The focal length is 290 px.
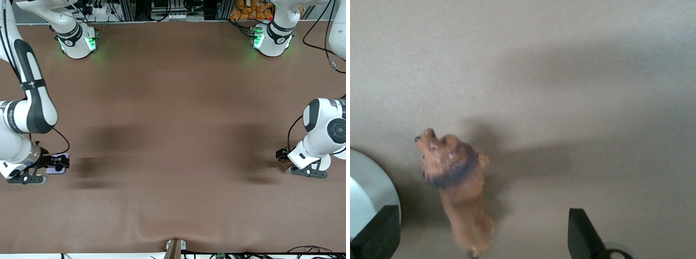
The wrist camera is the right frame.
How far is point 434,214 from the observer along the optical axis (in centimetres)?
24.8

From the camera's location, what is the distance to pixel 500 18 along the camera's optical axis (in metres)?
0.217

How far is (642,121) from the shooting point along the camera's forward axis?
233 mm

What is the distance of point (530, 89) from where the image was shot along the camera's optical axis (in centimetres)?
22.8

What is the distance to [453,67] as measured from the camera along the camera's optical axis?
22.4 centimetres

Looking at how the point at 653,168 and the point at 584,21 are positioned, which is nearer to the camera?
the point at 584,21

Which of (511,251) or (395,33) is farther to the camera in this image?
(511,251)

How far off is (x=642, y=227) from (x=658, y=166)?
0.054m

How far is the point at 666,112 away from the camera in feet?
0.761

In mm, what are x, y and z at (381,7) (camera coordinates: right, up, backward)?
(-112, 97, -214)

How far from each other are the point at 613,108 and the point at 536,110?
2.36 inches

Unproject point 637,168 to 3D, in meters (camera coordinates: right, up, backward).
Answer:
(0.092, -0.031, -0.241)

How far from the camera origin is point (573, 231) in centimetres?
14.2

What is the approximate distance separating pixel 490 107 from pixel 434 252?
0.141 meters

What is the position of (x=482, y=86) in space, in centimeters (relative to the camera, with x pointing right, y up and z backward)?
(-3.3, 3.4, -22.7)

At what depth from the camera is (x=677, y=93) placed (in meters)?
0.229

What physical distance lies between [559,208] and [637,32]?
0.502 feet

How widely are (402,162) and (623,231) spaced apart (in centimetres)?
19.5

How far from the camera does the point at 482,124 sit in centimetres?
23.3

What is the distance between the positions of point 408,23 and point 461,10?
4.3cm

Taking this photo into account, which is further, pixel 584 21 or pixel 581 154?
pixel 581 154
